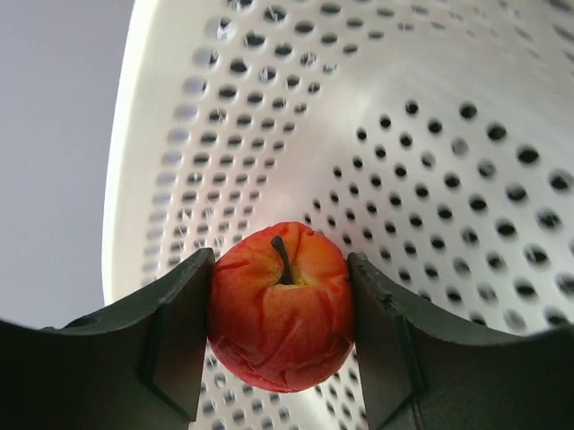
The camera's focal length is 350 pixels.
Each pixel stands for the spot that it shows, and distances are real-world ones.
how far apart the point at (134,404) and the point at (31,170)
approx 0.303 meters
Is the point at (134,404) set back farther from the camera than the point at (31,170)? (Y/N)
N
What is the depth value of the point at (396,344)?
Estimated at 0.080 meters.
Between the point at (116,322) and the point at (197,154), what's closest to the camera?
The point at (116,322) is closer to the camera.
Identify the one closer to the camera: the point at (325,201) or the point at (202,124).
The point at (202,124), I think.
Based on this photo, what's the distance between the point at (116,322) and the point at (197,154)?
roughly 0.083 meters
